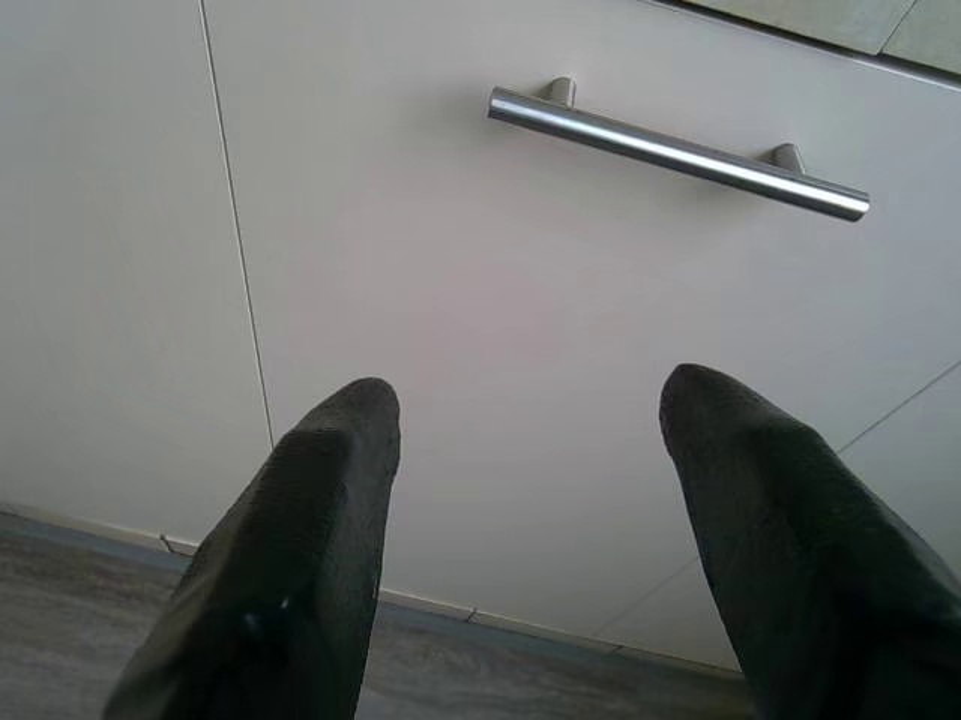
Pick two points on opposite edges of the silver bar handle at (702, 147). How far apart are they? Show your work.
Real size ≈ 14.4 cm
Endpoints: (494, 88), (868, 195)
Size in pixels = √((868 - 494)² + (195 - 88)²) = 389 px
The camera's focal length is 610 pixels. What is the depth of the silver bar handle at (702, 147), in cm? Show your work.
Depth = focal length · real size / size in pixels = 610 · 14.4 / 389 = 22.6 cm
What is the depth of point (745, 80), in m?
0.225
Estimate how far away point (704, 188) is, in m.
0.259
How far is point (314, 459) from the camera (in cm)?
6.8
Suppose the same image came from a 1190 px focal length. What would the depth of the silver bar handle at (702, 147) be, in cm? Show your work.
Depth = focal length · real size / size in pixels = 1190 · 14.4 / 389 = 44.1 cm
